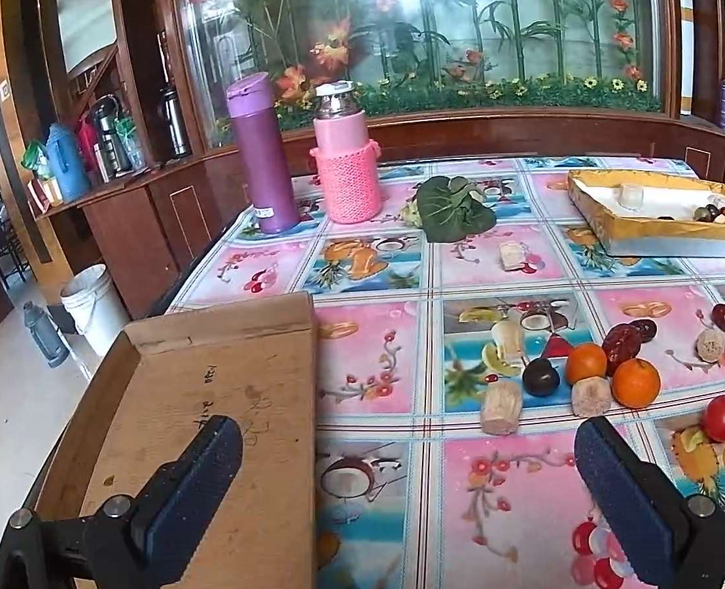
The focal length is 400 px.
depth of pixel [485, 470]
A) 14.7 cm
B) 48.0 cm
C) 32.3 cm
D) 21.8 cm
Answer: D
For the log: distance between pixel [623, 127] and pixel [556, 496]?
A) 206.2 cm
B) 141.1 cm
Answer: B
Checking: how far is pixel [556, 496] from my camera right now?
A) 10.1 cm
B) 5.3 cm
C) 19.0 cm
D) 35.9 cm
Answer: C
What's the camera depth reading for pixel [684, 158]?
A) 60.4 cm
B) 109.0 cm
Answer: B
